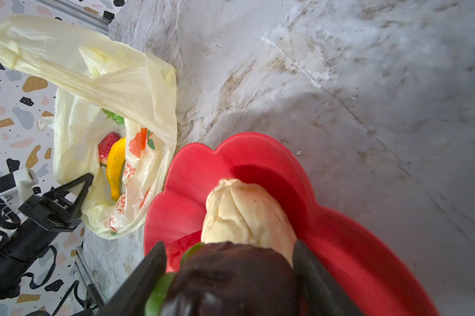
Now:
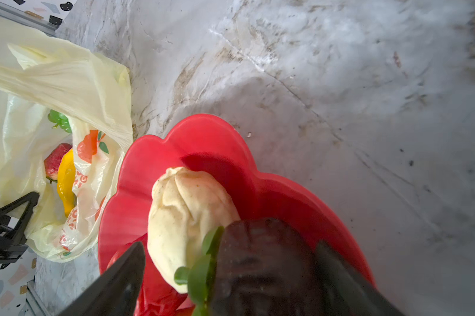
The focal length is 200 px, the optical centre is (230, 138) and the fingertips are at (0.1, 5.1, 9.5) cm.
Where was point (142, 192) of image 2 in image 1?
[188, 194]
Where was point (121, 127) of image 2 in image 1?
[168, 127]
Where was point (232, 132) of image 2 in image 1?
[289, 155]
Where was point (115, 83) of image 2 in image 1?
[164, 84]
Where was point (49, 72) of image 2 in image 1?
[115, 80]
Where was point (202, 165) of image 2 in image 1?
[252, 177]
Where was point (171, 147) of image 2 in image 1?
[221, 158]
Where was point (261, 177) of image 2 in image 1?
[320, 209]
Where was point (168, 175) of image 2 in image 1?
[223, 186]
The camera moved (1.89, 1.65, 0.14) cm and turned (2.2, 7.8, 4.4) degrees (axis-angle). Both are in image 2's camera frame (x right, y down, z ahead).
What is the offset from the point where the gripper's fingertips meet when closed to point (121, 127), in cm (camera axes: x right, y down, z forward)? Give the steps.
Match in image 1: (168, 127)
Lens distortion: small
With the camera's turn undone = (168, 127) rotated by (-2.2, -7.8, -4.4) degrees = (136, 140)
Disparity in x = 136 - 121 = 15 px
Pixels from centre = 136 - 230 = -94 px
Depth = (focal length · move right - pixels from centre · move ahead) / disparity = (200 · 1.89 - (-94) · 0.14) / 15 = (378 - (-13.16)) / 15 = 391.16 / 15 = 26.1 cm
Right of the camera = (x - centre x) · depth / focal length = (121 - 230) · 26.1 / 200 = -14.2 cm
Down from the camera = (y - centre y) · depth / focal length = (127 - 138) · 26.1 / 200 = -1.4 cm
Offset = (right, down, depth) - fingertips = (-14.2, -1.4, 26.1) - (0.1, 5.1, 9.5) = (-14.3, -6.5, 16.6) cm
Is that point where the fingertips would close? no
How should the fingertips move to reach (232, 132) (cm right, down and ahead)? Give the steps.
Match in image 1: (289, 155)
Lens distortion: small
With the camera's turn undone = (289, 155) rotated by (-2.2, -7.8, -4.4) degrees = (262, 159)
Disparity in x = 262 - 232 = 30 px
Pixels from centre = 262 - 230 = 32 px
Depth = (focal length · move right - pixels from centre · move ahead) / disparity = (200 · 1.89 - 32 · 0.14) / 30 = (378 - 4.48) / 30 = 373.52 / 30 = 12.5 cm
Right of the camera = (x - centre x) · depth / focal length = (232 - 230) · 12.5 / 200 = 0.1 cm
Down from the camera = (y - centre y) · depth / focal length = (132 - 138) · 12.5 / 200 = -0.4 cm
Offset = (right, down, depth) - fingertips = (0.1, -0.4, 12.5) - (0.1, 5.1, 9.5) = (0.0, -5.5, 3.0) cm
Is that point where the fingertips would close? no
